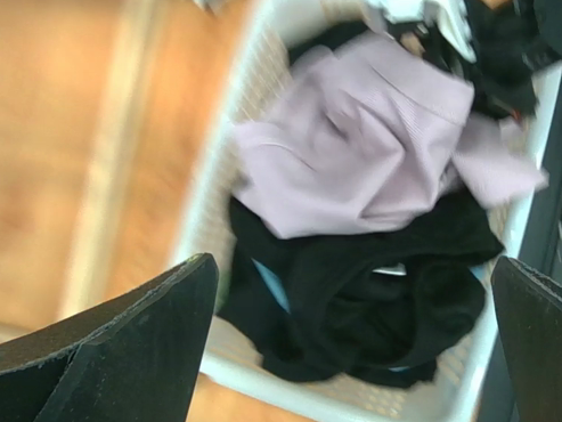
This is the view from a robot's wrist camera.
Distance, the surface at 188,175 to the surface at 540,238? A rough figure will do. Best guess: 36 centimetres.
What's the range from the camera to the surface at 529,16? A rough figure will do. 26 centimetres.
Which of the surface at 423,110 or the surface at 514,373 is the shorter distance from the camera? Should be the surface at 514,373.
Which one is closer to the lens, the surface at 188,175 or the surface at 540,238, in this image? The nearer one is the surface at 540,238.
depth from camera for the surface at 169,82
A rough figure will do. About 57 centimetres from the camera.
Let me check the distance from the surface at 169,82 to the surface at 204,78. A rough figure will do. Estimated: 4 centimetres.
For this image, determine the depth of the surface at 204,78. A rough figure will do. Its depth is about 56 centimetres.
